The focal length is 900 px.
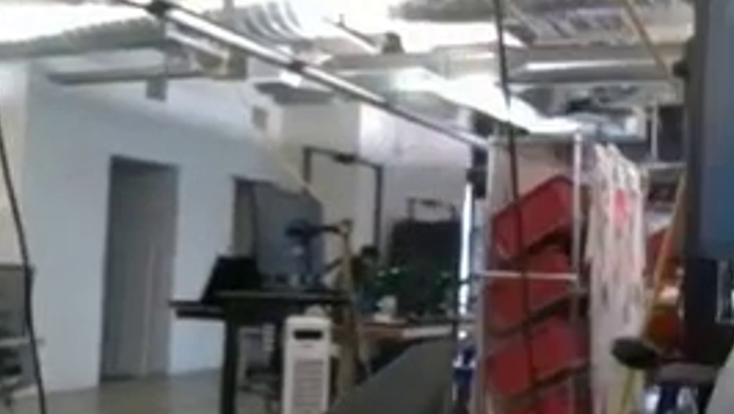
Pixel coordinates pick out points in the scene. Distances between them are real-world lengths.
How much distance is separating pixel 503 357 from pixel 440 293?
0.776 m

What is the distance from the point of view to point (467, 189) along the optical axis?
16.692 feet

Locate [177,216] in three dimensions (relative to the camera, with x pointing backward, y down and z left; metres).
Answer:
(-5.803, 0.065, 1.129)

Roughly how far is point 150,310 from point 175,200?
0.692 metres

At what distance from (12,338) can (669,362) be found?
4.415 metres

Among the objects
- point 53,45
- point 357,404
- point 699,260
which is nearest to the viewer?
point 357,404

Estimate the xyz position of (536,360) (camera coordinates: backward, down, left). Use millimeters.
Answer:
(-3720, 650, -722)

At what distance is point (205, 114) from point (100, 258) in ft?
3.540

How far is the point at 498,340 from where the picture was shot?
3833mm

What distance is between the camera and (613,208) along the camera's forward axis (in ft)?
12.308

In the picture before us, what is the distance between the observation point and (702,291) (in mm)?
990

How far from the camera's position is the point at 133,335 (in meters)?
5.763

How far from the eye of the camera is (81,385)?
5.631 meters

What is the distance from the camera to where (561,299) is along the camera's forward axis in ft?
12.069

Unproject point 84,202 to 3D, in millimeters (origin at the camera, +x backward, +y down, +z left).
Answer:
(-5781, -19, 1668)

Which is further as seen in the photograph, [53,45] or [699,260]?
[53,45]

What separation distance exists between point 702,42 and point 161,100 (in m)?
5.265

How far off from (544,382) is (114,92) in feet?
11.460

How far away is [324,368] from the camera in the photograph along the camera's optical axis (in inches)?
136.33

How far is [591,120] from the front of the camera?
17.578 feet

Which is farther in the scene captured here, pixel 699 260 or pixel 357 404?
pixel 699 260

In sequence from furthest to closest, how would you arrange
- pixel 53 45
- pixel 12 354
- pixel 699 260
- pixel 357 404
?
pixel 53 45
pixel 12 354
pixel 699 260
pixel 357 404
